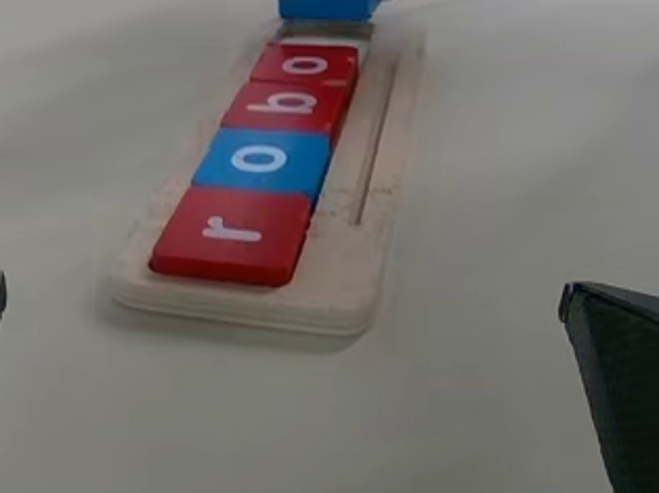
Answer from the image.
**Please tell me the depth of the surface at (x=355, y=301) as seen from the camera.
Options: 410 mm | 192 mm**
192 mm

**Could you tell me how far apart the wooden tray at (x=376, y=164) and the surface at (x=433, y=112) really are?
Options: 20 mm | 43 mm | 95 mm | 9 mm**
43 mm

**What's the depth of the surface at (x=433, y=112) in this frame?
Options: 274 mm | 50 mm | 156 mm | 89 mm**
274 mm

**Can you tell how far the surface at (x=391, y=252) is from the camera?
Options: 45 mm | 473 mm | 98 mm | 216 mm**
216 mm

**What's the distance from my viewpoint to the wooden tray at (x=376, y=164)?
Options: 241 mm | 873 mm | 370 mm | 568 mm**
241 mm

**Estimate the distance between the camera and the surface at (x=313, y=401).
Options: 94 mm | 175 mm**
175 mm

